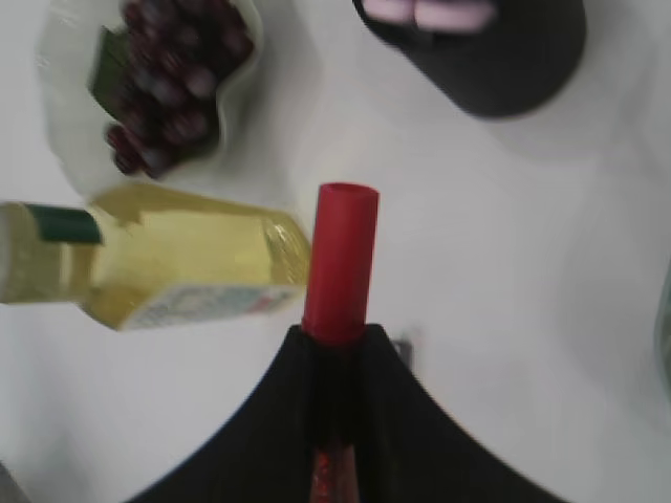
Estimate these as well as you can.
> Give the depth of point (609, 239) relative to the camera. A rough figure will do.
~251 millimeters
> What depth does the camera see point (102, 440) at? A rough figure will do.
~447 millimeters
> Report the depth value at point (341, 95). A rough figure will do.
~333 millimeters
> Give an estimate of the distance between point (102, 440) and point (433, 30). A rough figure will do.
~433 millimeters
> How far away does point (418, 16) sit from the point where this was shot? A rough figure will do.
~187 millimeters
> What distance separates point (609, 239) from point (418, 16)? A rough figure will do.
~146 millimeters
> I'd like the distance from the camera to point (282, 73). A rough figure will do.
~359 millimeters
